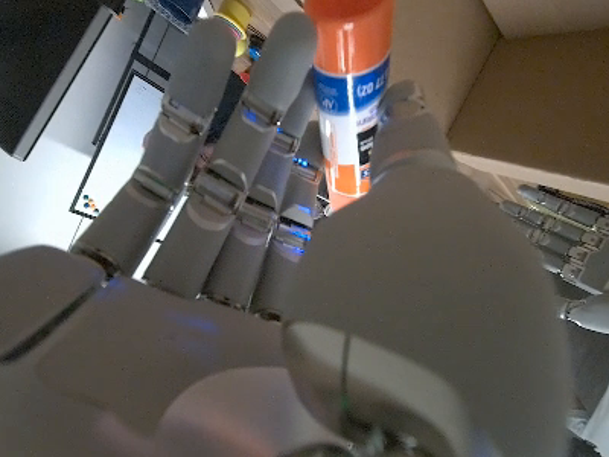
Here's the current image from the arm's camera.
**Question:** Camera distance of the glue stick (m)? Leave out the unit.
**Answer:** 0.111

